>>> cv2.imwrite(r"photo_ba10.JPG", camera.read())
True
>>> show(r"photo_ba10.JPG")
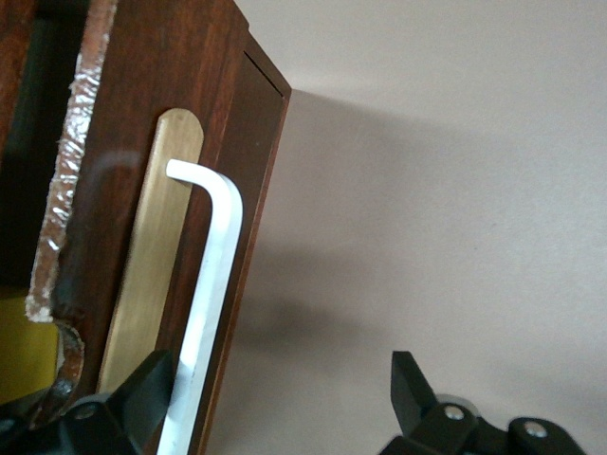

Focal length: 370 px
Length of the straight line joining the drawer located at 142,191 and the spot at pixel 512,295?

Approximately 9.2 inches.

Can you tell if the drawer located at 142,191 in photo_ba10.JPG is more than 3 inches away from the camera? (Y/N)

Y.

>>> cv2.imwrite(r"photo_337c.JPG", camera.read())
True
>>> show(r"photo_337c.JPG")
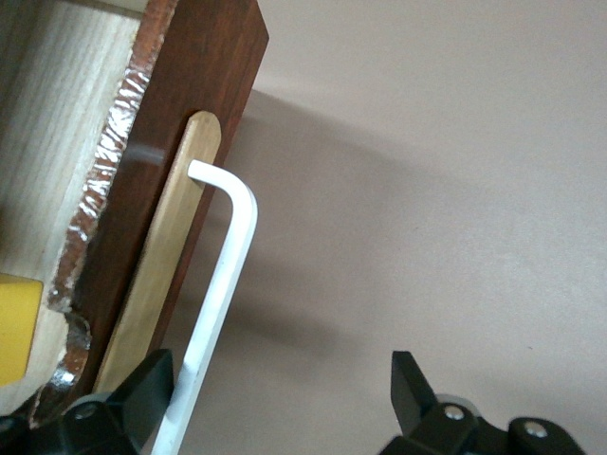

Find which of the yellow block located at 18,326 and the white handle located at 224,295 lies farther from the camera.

The yellow block.

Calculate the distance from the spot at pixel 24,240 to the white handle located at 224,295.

Approximately 6.4 inches.

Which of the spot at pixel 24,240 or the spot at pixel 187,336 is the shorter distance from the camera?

The spot at pixel 24,240.

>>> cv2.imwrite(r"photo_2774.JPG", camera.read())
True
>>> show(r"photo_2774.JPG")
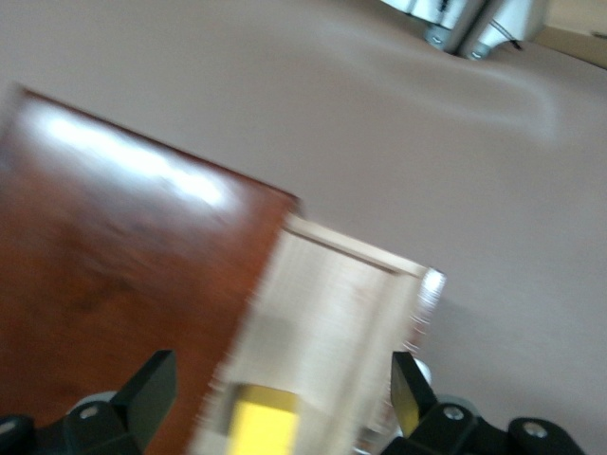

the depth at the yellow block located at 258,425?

Approximately 12.7 inches.

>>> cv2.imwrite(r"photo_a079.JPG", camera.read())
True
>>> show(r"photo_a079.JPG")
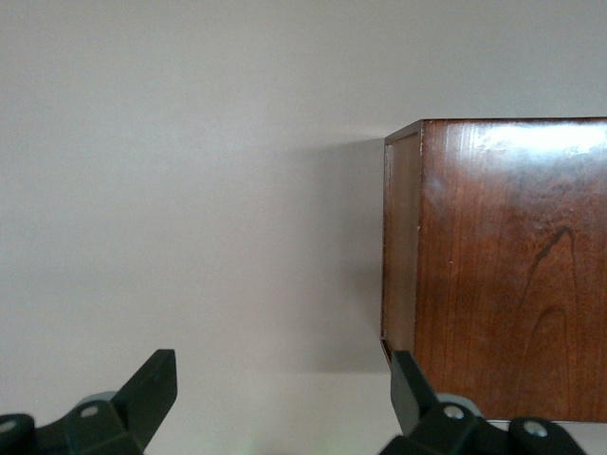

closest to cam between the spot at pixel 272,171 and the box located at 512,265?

The box located at 512,265.

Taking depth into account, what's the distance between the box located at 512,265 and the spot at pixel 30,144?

Approximately 28.8 inches.

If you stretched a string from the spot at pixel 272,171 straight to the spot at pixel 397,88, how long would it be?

Approximately 9.2 inches.

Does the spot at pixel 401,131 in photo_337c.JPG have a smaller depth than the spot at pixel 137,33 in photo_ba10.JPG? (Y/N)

N.

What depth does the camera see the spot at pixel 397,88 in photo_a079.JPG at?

Approximately 22.5 inches.

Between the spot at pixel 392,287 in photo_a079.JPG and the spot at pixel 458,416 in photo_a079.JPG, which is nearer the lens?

The spot at pixel 458,416 in photo_a079.JPG.

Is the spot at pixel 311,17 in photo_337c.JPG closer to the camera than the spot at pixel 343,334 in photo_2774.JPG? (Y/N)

Y.

